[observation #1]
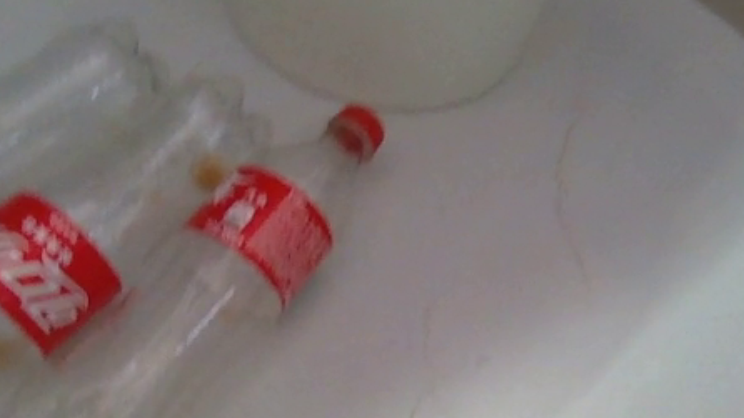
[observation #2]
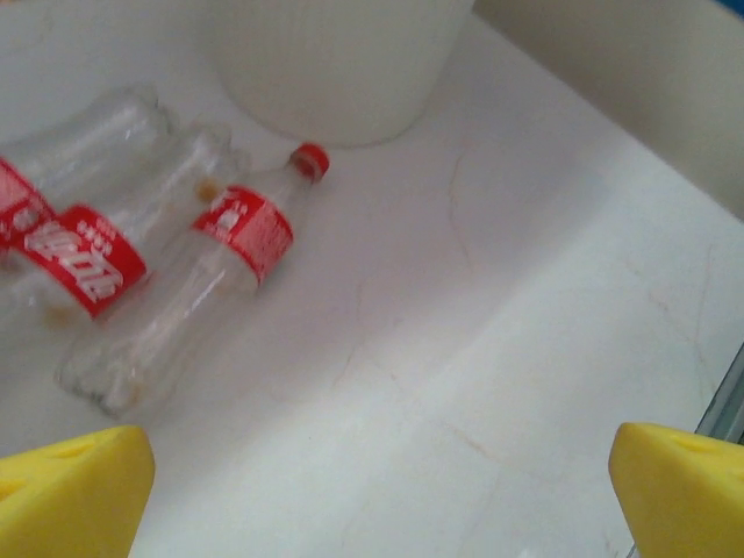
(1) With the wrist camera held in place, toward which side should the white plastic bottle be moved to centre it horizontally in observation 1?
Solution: Right.
